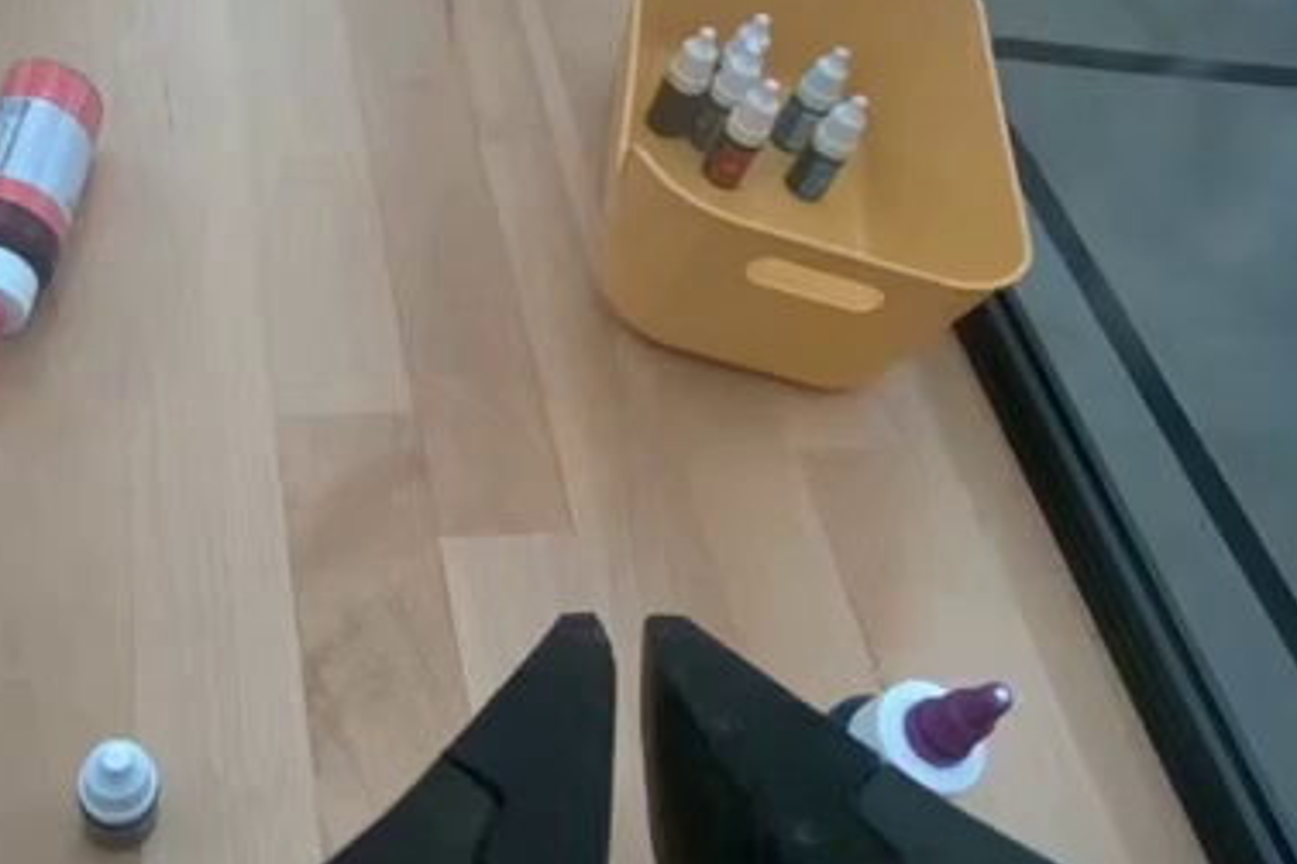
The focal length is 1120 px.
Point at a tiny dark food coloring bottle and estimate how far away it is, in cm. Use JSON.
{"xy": [686, 80], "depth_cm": 46.8}
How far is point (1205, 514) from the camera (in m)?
1.67
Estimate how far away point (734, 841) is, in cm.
7.4
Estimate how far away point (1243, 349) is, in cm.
191.2
